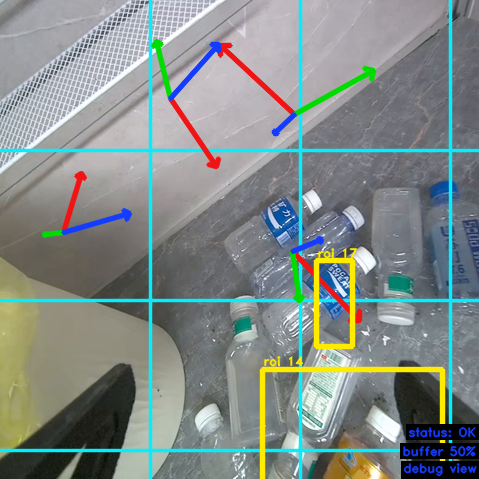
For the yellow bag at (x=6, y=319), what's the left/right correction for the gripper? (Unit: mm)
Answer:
Left: 178 millimeters.
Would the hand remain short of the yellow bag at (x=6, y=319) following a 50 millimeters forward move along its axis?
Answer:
Yes.
